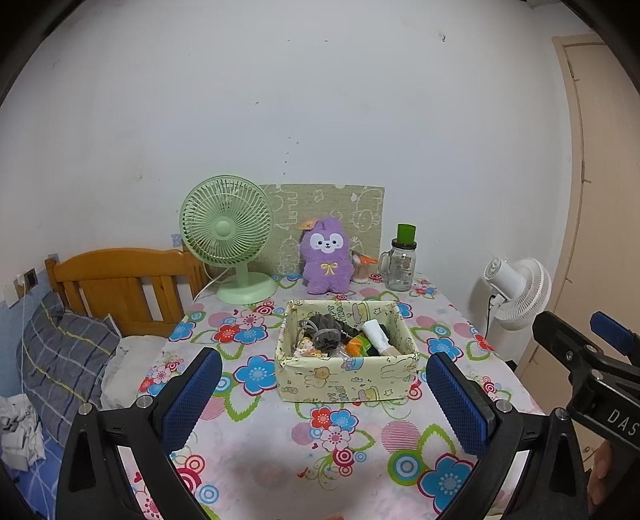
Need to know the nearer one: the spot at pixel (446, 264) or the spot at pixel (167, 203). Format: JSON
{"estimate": "spot at pixel (167, 203)"}
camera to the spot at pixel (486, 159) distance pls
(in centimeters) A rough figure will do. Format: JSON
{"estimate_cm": 67}
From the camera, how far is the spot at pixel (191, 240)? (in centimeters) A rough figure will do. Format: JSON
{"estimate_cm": 50}
